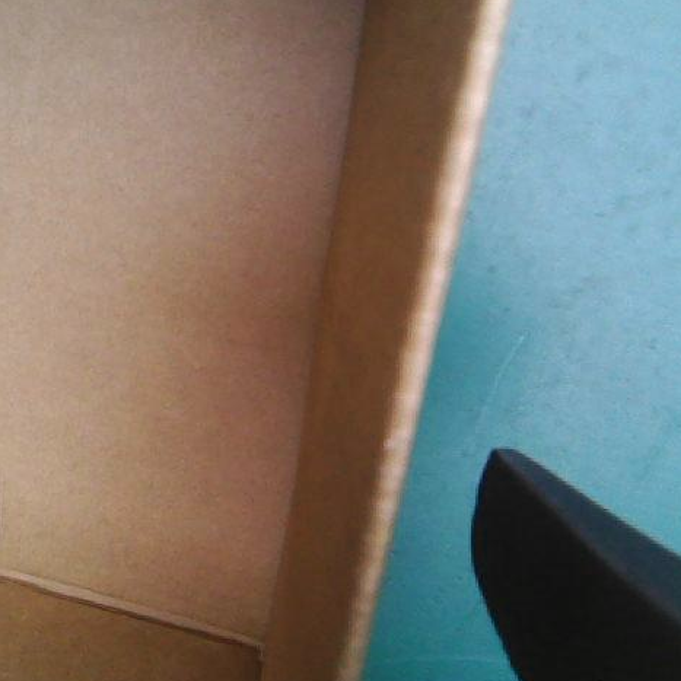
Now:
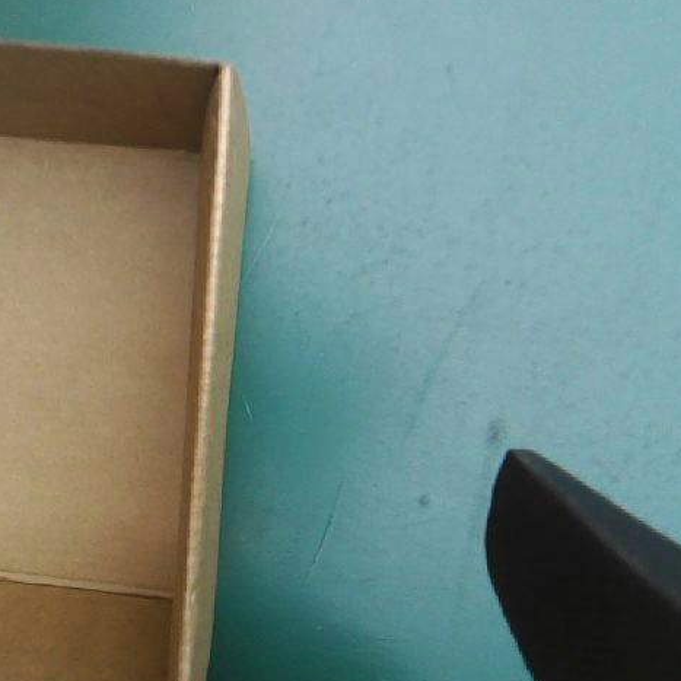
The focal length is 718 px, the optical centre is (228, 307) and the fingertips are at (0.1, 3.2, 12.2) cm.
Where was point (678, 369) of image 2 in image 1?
out of view
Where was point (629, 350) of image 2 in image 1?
out of view
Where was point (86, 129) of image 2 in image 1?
out of view
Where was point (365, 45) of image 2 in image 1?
out of view
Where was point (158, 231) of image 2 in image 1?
[275, 112]
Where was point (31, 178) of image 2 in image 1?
[78, 5]
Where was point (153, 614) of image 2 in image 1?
[233, 664]
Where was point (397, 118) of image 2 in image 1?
out of view
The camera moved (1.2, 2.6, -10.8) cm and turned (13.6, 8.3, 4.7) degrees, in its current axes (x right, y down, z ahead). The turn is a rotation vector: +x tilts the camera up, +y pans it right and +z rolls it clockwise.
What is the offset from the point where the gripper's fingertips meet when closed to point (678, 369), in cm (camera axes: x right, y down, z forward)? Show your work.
Match in image 1: out of view, so can't triangulate
Depth by eye ~ 27.5 cm
Right of the camera ~ 17.0 cm
Down from the camera ~ 2.4 cm
Offset = (right, down, depth) - fingertips = (17.0, 2.4, 27.5) - (0.1, 3.2, 12.2) = (16.9, -0.8, 15.3) cm
Is that point where the fingertips would close? no
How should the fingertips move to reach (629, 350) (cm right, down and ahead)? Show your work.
Match in image 1: out of view, so can't triangulate
Depth by eye ~ 27.6 cm
Right of the camera ~ 15.2 cm
Down from the camera ~ 1.7 cm
Offset = (right, down, depth) - fingertips = (15.2, 1.7, 27.6) - (0.1, 3.2, 12.2) = (15.1, -1.5, 15.4) cm
Is that point where the fingertips would close? no
